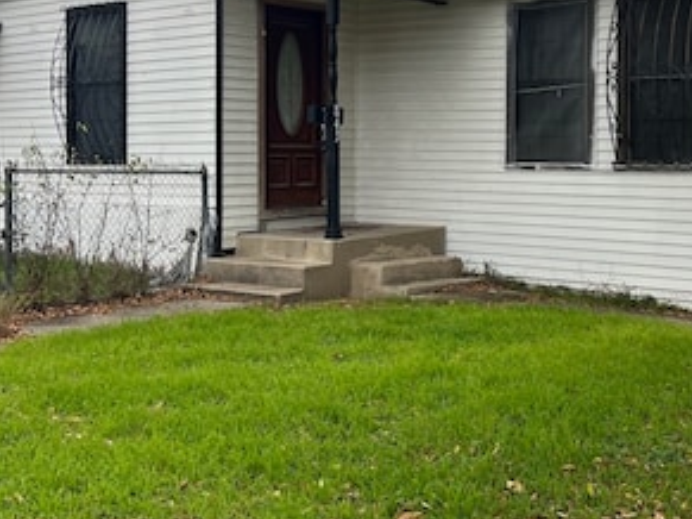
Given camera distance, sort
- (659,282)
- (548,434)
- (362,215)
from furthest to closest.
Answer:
(362,215) > (659,282) > (548,434)

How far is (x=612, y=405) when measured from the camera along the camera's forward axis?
5.49 meters

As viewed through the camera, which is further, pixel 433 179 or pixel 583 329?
pixel 433 179

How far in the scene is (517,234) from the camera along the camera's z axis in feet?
32.7

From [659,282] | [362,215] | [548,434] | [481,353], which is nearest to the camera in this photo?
[548,434]

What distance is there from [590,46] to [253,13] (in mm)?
3250

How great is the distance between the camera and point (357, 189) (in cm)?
1117

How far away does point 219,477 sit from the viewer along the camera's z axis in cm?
454

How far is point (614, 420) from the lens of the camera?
5.26 metres

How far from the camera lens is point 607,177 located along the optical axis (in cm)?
929

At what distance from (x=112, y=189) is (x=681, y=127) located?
5.61 m

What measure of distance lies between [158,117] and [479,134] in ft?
10.3

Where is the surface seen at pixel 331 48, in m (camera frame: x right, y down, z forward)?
(-0.13, -1.88, 9.32)

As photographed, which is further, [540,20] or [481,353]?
[540,20]

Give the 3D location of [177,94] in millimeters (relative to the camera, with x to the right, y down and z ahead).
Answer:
(-1620, -1605, 10253)

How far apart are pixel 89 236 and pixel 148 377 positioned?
17.4ft

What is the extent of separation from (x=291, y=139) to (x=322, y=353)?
172 inches

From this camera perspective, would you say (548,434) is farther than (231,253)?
No

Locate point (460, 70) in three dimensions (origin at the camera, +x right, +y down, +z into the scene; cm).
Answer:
(113, -187, 1023)

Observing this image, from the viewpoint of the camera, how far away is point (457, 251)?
34.2ft

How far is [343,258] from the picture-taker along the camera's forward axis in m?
9.49

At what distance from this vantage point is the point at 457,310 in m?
8.32

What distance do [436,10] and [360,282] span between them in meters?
2.95
